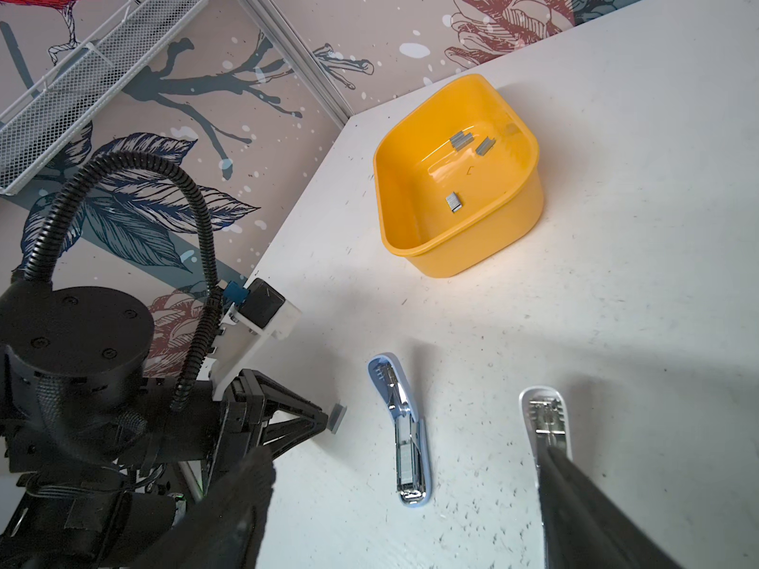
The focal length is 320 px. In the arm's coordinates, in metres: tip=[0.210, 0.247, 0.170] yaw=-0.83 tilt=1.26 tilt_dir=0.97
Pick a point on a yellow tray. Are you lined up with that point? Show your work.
Yellow tray: at (423, 170)
Spot straight below the gripper: (550, 519)
Error right in the picture ≈ -0.059 m
Error up in the picture ≈ 0.393 m
Picture right, in the arm's axes = (cos(yaw), sin(yaw)) = (cos(-0.83), sin(-0.83)) = (0.675, -0.738)
Picture up, in the arm's axes = (-sin(yaw), cos(yaw)) = (0.738, 0.675)
Move = error right × picture right + error up × picture up = -0.059 × (0.675, -0.738) + 0.393 × (0.738, 0.675) = (0.250, 0.309) m
New position = tip + move = (0.210, 0.247) + (0.250, 0.309) = (0.460, 0.556) m
Distance to move = √(0.250² + 0.309²) = 0.397 m
Lined up (within 0.02 m)? 0.397 ≥ 0.02, so no
